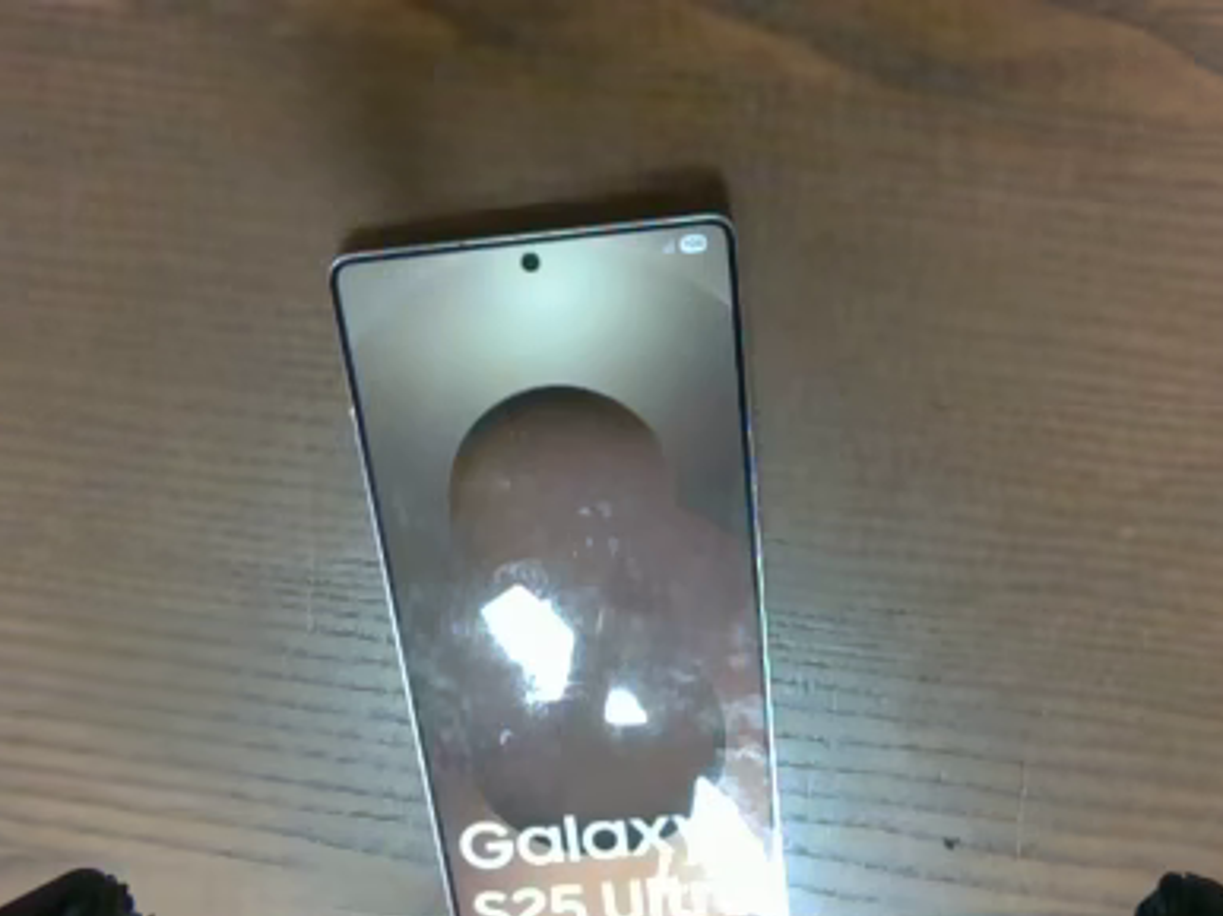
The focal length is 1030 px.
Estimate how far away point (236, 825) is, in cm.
23.8
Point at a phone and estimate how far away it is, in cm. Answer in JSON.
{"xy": [543, 347], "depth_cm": 19.8}
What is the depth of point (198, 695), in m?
0.227
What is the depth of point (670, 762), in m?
0.225
